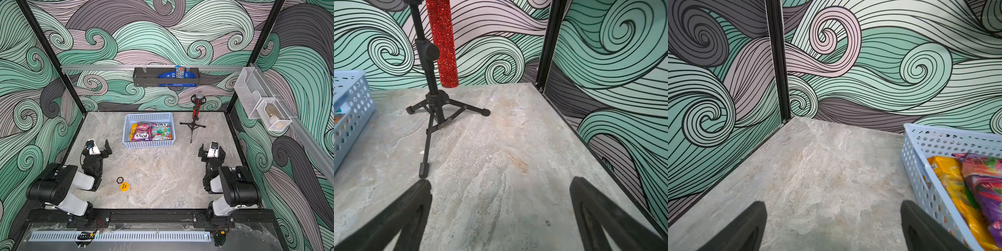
Q: The black tripod near (434, 104) is less than 20 cm from camera, true? True or false?
A: false
Q: Estimate how far from the lens the surface at (376, 217) is.
A: 6.3 cm
Q: What's the difference between how far the surface at (529, 107) is and how far the surface at (418, 19) is from the camera?
A: 23.1 cm
Q: Which is closer: the surface at (542, 57), the surface at (538, 187)?
A: the surface at (538, 187)
Q: If you measured straight from the black tripod near (434, 104) to the surface at (538, 187) with a ruler, what would you get?
A: 24.1 cm
